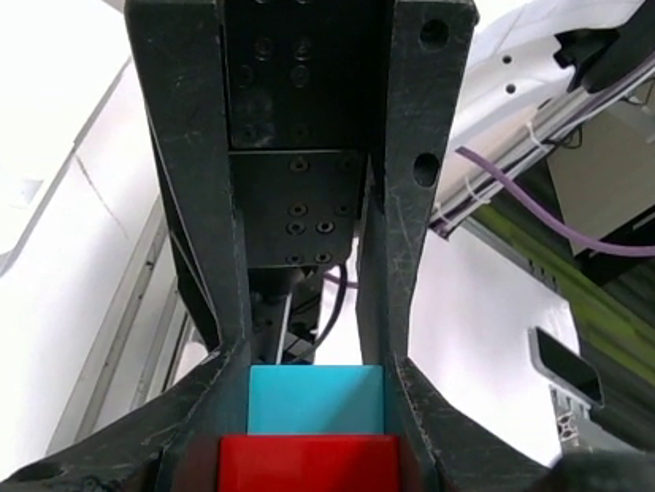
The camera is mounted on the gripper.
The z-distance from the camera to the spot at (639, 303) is 400.7 cm.
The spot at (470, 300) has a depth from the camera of 83.4 cm.
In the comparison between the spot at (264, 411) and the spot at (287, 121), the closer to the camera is the spot at (264, 411).
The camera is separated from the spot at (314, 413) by 13.9 cm.
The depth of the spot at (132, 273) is 53.3 cm.
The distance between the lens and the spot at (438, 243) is 86.7 cm.
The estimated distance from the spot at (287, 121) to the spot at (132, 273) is 39.1 cm.
